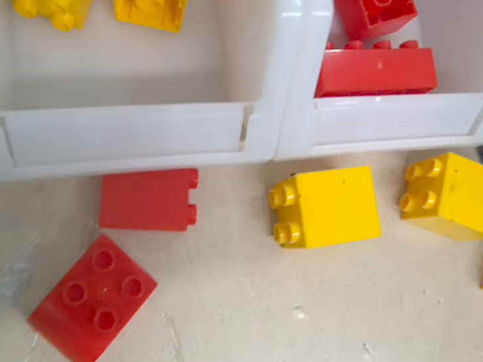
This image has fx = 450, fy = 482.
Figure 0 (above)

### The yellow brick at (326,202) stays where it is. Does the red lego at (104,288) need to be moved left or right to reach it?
right

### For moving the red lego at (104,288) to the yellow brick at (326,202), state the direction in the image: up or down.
up

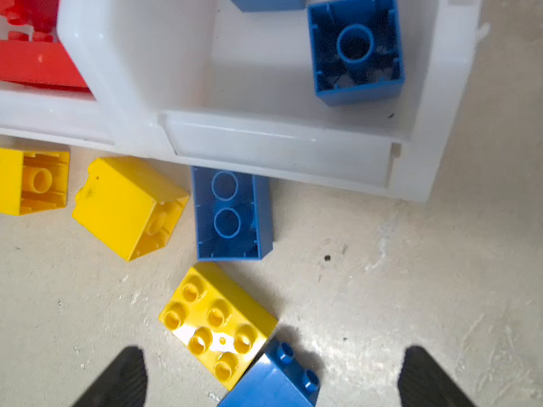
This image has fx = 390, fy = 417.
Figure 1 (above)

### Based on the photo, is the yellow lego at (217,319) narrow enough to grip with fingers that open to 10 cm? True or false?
true

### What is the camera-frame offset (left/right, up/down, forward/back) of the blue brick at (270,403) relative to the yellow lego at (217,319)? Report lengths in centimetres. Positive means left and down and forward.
[-2.5, 3.5, -0.4]

